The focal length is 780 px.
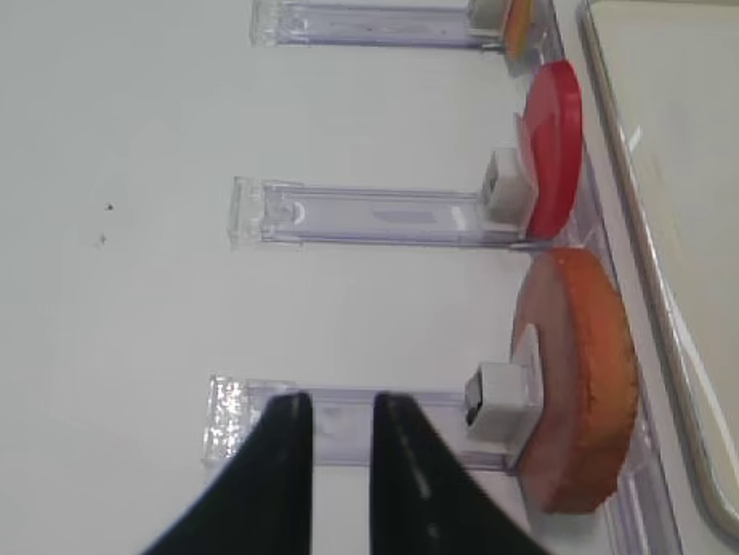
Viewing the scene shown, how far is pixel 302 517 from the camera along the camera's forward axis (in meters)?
0.099

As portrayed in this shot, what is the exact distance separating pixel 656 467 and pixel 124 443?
0.213 meters

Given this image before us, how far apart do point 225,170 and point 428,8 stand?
0.181 m

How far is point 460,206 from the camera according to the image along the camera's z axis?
1.335ft

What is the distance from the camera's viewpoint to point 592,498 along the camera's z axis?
268 mm

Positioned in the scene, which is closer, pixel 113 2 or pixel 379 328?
pixel 379 328

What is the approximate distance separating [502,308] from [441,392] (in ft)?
0.180

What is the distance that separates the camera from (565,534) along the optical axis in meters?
0.319

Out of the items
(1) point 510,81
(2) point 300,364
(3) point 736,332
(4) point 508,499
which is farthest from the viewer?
(1) point 510,81

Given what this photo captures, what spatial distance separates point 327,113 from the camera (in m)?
0.438

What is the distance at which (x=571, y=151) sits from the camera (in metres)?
0.334

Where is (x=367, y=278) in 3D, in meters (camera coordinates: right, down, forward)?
(-0.001, 0.000, 0.379)

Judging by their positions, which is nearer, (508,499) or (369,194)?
(508,499)

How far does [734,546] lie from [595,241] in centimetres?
14.4

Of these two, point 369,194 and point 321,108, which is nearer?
point 369,194

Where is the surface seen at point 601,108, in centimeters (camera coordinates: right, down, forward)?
(13.1, -9.6, 44.8)

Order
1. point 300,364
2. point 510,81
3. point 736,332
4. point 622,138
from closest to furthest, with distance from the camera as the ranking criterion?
point 300,364, point 736,332, point 622,138, point 510,81

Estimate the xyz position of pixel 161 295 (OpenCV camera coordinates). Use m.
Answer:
(-0.098, 0.009, 0.365)

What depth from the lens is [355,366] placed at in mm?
352

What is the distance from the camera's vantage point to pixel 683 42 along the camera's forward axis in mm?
491

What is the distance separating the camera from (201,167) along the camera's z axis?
1.343 feet

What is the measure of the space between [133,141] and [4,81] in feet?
0.297
